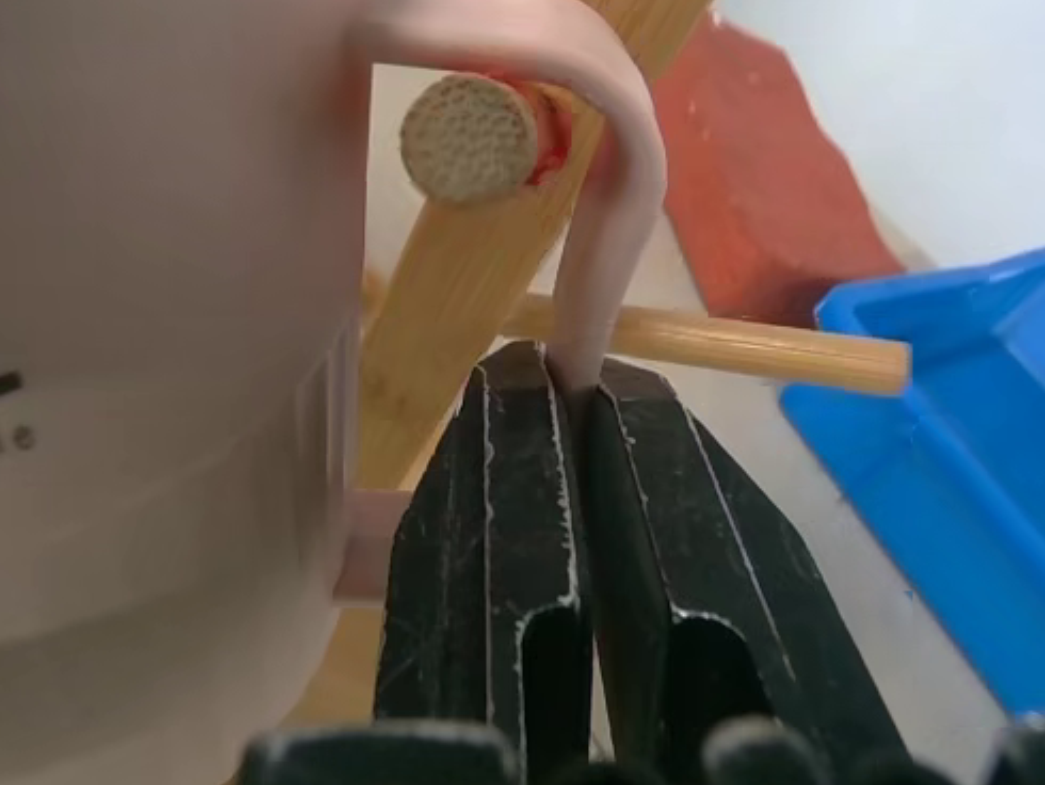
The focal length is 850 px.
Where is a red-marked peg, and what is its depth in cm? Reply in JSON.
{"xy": [472, 139], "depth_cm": 7.3}
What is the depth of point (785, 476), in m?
0.335
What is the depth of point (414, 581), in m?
0.061
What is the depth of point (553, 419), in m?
0.075
